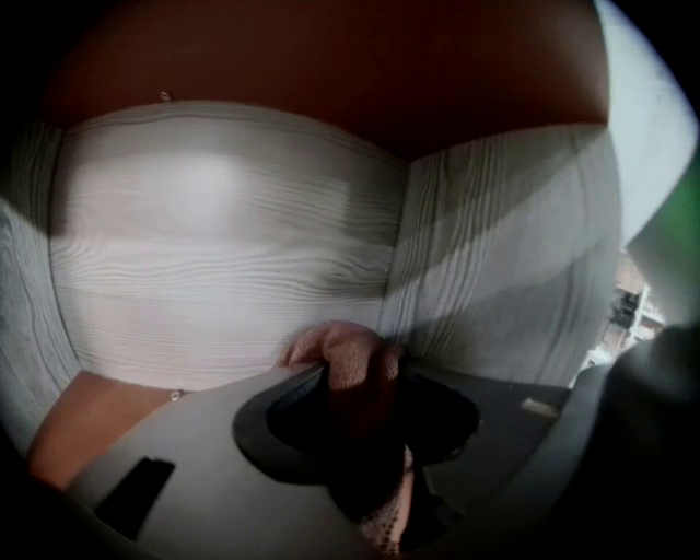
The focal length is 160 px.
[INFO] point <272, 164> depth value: 0.08 metres.
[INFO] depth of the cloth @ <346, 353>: 0.09 metres.
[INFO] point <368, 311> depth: 0.14 metres.
